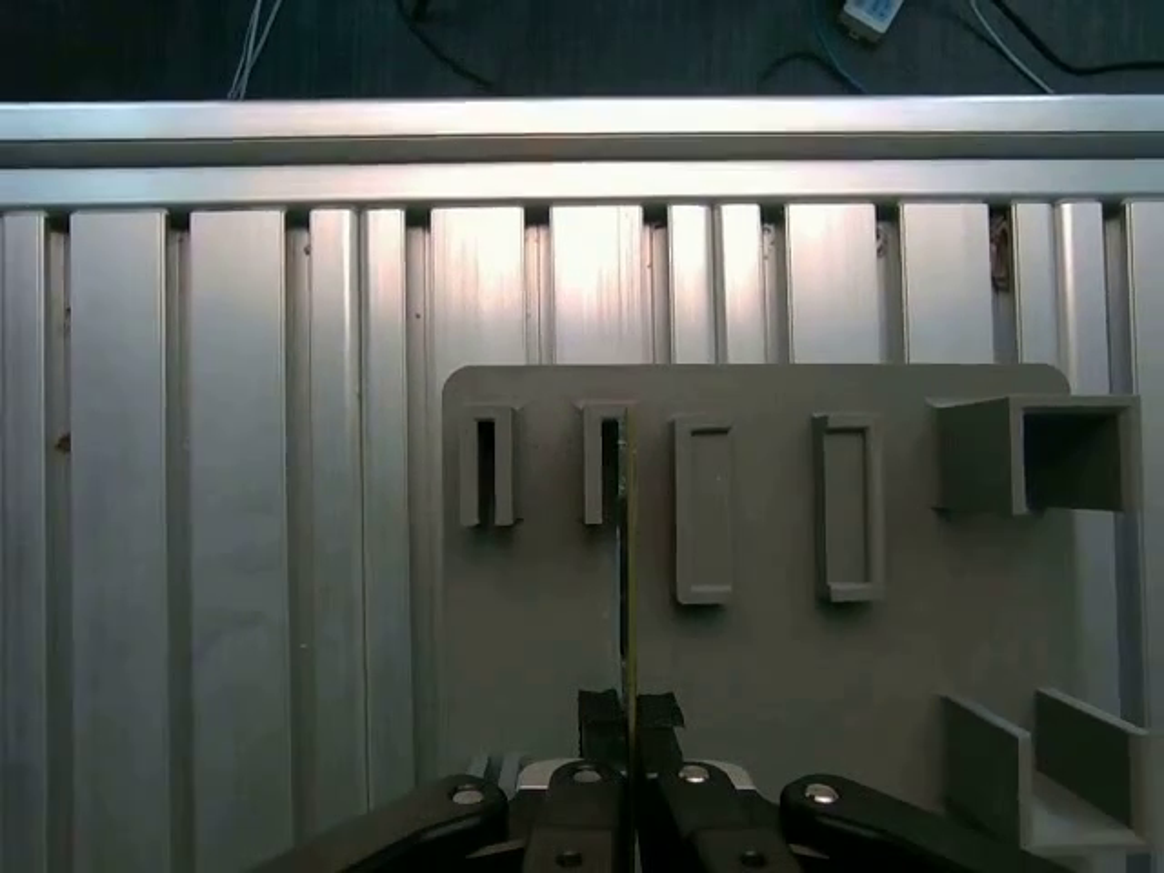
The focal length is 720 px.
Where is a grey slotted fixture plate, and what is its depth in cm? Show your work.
Position in the image: (813, 604)
Endpoints: (442, 608), (1072, 608)
Apparent size = 1072 - 442 = 630 px
True size: about 20.7 cm
Depth = focal length * true size / apparent size = 720 * 20.7 / 630 = 23.7 cm
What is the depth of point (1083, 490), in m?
0.215
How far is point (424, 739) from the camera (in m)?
0.235
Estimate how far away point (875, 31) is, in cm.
109.3
